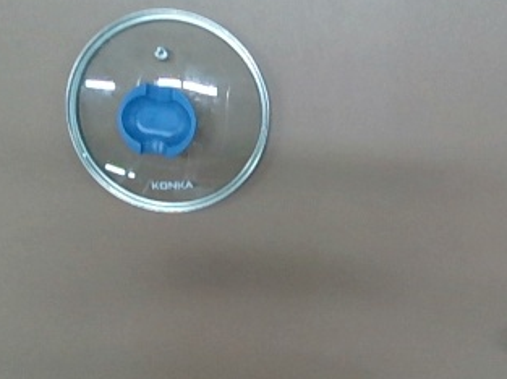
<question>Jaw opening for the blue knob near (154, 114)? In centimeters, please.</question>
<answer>6.4 centimeters.</answer>
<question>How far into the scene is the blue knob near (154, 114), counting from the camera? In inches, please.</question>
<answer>19.2 inches.</answer>
